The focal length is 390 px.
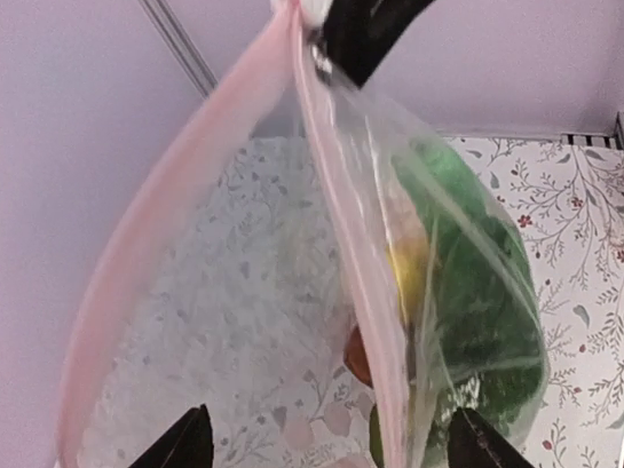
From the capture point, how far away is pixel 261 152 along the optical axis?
2.342 ft

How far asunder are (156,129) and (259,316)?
0.40 metres

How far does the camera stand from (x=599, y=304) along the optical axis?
33.1 cm

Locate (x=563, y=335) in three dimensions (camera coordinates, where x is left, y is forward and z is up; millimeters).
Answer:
(-256, 333, -105)

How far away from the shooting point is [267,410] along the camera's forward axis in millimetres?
417

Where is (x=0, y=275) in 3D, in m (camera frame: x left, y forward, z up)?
(0.443, 0.432, -0.059)

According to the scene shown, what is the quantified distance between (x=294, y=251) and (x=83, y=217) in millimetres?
343

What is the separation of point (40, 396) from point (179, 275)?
313 mm

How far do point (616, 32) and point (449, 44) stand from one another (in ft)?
0.80

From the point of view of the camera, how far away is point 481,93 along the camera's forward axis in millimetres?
533

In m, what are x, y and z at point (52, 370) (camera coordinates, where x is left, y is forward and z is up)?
(0.413, 0.500, -0.214)

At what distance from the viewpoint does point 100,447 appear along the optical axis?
46.6 cm

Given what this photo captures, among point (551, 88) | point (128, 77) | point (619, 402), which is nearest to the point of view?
point (619, 402)

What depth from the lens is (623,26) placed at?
0.35m

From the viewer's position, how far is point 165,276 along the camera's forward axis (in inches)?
24.44

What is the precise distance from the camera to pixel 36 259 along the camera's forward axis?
0.48m

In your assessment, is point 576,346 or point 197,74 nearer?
point 576,346

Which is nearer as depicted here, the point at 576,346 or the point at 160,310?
the point at 576,346

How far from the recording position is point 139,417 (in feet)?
1.56

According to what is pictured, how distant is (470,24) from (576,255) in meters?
0.33

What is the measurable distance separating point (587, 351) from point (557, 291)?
77 millimetres

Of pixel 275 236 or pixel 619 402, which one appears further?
pixel 275 236

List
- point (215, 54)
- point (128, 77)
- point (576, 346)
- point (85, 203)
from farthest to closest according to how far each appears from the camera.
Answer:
point (215, 54)
point (128, 77)
point (85, 203)
point (576, 346)
